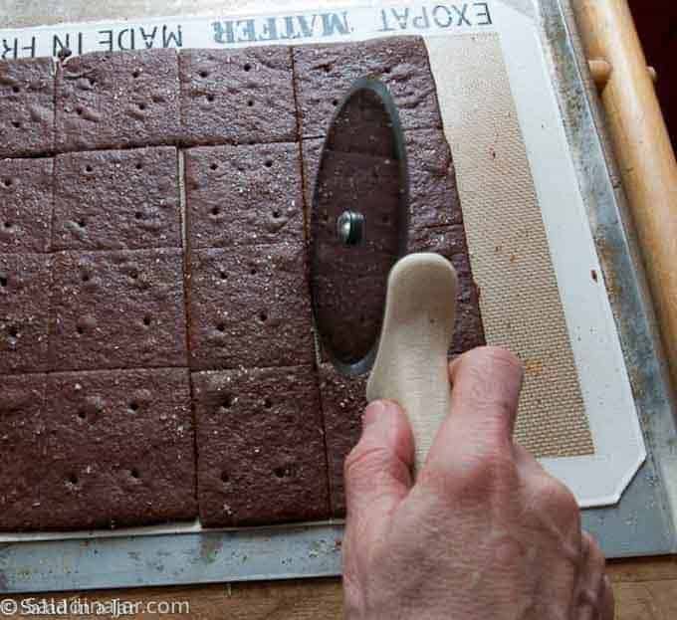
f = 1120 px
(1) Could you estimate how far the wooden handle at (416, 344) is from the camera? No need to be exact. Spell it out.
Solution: thirty-eight centimetres
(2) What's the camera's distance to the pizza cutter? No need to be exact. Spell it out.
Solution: forty-four centimetres
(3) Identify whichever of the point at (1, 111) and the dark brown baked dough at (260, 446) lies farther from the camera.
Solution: the point at (1, 111)
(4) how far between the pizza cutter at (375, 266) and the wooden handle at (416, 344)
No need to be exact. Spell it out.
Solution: seven centimetres
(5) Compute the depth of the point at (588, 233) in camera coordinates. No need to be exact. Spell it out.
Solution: fifty-eight centimetres
